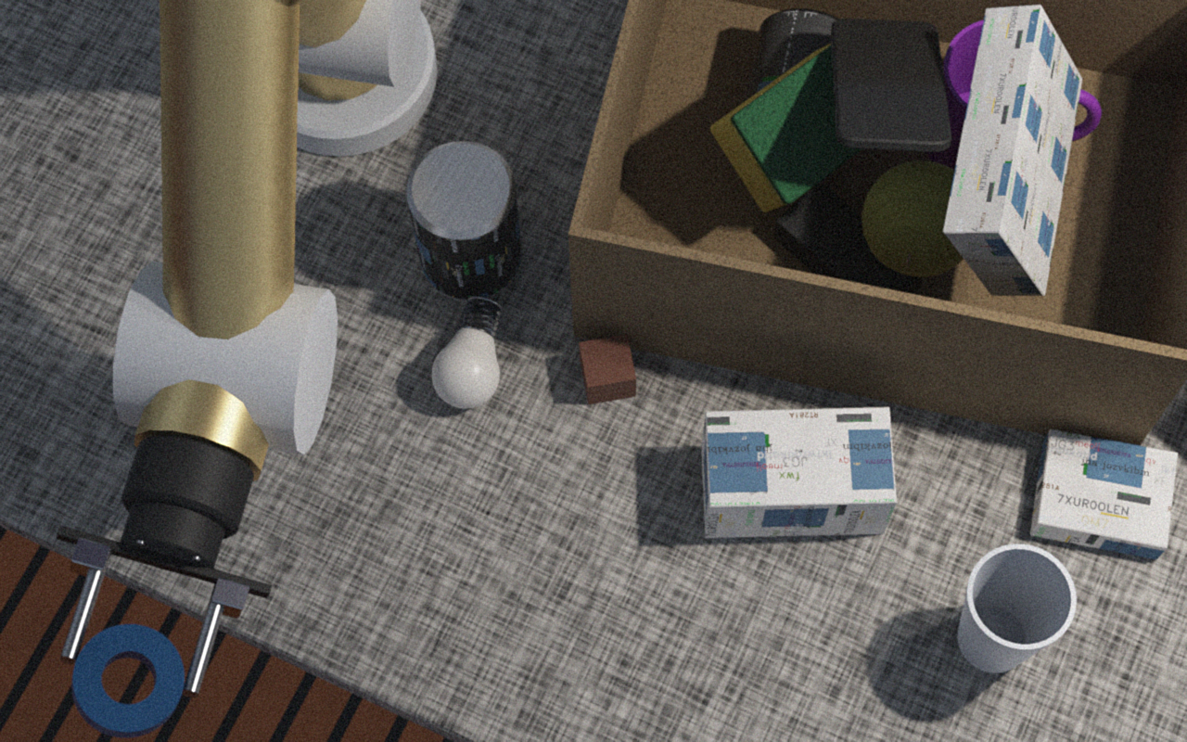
Operator: The roll of tape at x=138, y=648 — depth? Give it in m. Return JSON.
Robot: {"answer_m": 1.23}
Operator: What's the actual width across the block at x=607, y=369? Give it in m. Return JSON.
Robot: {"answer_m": 0.04}
Operator: how far between the block at x=607, y=369 and the box at x=836, y=242
Give it in m. Return JSON.
Robot: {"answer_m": 0.19}
Operator: Can you tell how far the block at x=607, y=369 is from the camera? Give it in m. Return JSON.
Robot: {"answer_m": 1.42}
Operator: Where along the depth axis is the box at x=836, y=242, counting from the camera? Give it in m. Return JSON.
Robot: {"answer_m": 1.46}
